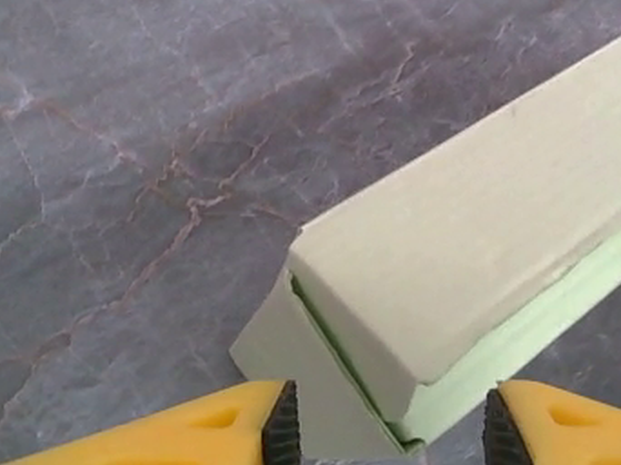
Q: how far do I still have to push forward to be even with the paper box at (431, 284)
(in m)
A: 0.030 m
